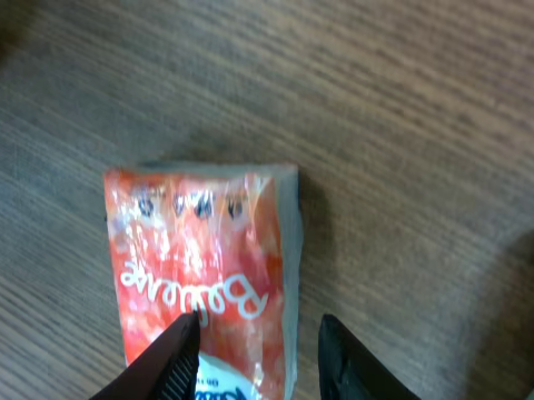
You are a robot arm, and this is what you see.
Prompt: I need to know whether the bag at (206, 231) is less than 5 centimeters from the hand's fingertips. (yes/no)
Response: yes

